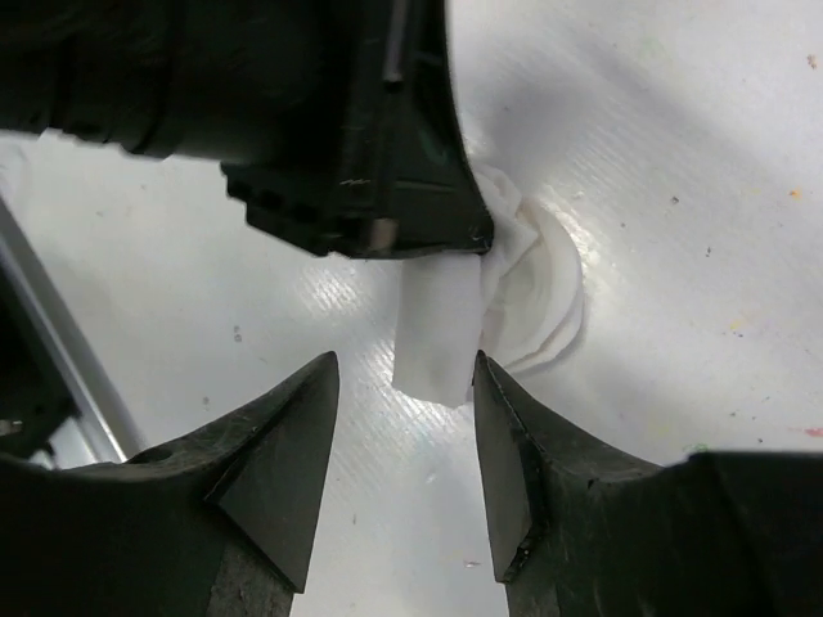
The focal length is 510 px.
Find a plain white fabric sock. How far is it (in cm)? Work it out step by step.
Pixel: (509, 302)
Edges: (418, 398), (551, 215)
Size in the image = √((551 − 418)² + (398 − 215)²) = 226 px
True size ≈ 10.3 cm
Depth = focal length × true size / size in the image = 510 × 10.3 / 226 = 23.2 cm
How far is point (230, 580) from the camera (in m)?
0.07
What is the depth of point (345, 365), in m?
0.25
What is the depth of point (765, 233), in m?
0.20
